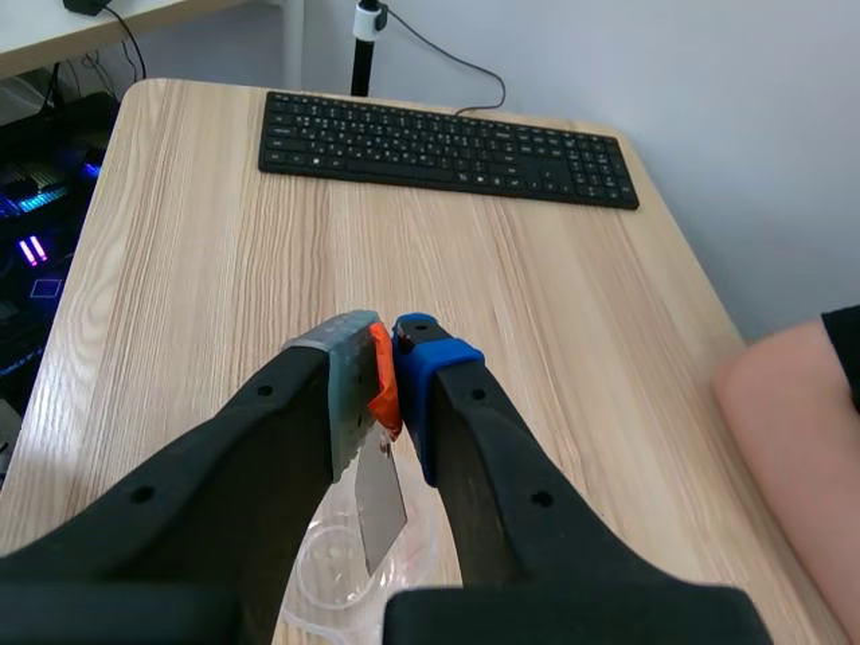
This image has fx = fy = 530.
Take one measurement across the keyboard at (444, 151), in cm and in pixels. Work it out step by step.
True size ~ 40.9 cm
Edges: (262, 130), (627, 173)
Size in pixels = sqrt((627 - 262)**2 + (173 - 130)**2) = 368 px
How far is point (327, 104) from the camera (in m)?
0.565
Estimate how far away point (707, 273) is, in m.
0.742
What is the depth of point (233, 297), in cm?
42.1
